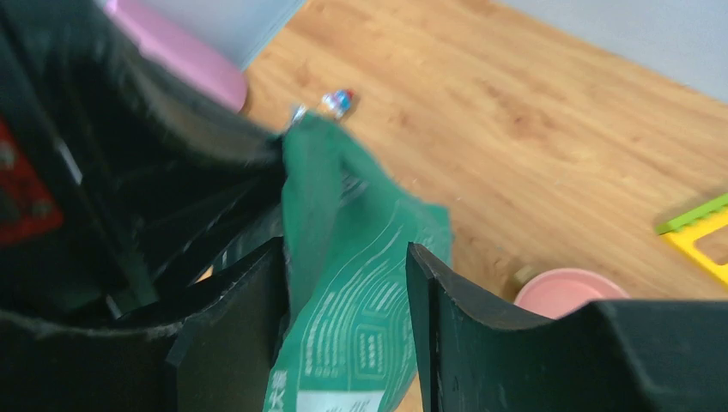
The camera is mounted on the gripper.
**Question:** Could you estimate how far the surface at 723,205 is from the camera?
**Answer:** 40 cm.

**Question:** Depth of the surface at 427,193 from the viewer?
**Answer:** Roughly 51 cm from the viewpoint.

**Question:** Relative to the camera, is the surface at 584,166 farther off than the surface at 370,96?
**Answer:** No.

**Question:** Along the viewing direction, how far away is the surface at 700,21?
**Answer:** It's roughly 40 cm from the lens.

**Question:** Depth to the surface at 463,39, please.
**Answer:** Around 56 cm.

**Question:** camera to the surface at 725,185 distance pls
**Answer:** Approximately 43 cm.

